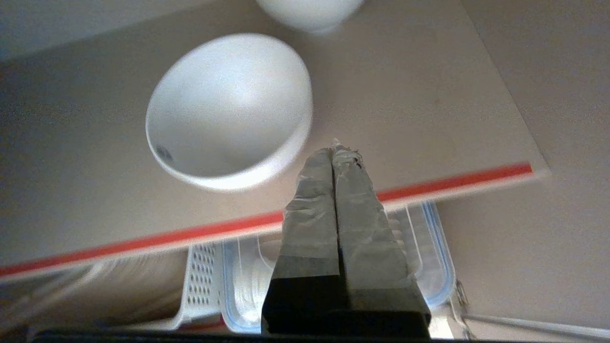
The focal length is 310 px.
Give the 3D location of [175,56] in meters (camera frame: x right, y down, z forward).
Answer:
(-0.145, -0.127, 0.333)

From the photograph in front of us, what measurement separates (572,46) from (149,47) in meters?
0.376

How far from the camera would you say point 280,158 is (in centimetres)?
21.1

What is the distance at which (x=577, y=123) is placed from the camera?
160 millimetres

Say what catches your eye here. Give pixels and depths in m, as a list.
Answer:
- white perforated basket (202, 272): 0.505 m

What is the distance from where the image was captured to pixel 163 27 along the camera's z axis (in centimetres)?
35.3

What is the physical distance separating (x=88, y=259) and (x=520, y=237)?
1.176 ft

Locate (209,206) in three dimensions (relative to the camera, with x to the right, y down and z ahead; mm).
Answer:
(-82, 29, 259)

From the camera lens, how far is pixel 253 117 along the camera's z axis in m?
0.265

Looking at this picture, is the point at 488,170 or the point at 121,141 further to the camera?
the point at 121,141

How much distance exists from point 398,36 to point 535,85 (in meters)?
0.138

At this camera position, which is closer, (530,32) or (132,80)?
(530,32)

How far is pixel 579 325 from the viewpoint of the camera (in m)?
0.194

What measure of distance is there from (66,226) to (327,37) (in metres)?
0.303

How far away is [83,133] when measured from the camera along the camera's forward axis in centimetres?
31.6

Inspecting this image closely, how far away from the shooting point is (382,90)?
272 millimetres

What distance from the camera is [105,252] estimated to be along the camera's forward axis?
10.14 inches

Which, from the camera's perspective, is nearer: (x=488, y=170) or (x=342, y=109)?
(x=488, y=170)
